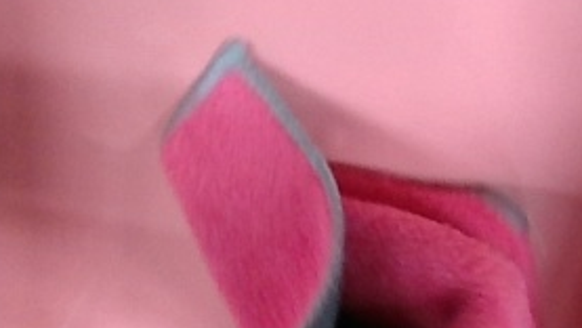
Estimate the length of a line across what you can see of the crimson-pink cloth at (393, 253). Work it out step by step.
Physical size ≈ 9.3 cm
Opposite edges: (225, 298), (521, 219)
Apparent size = √((521 − 225)² + (298 − 219)²) = 306 px
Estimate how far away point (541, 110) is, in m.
0.242
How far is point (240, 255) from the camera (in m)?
0.230
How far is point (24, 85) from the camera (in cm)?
23.9
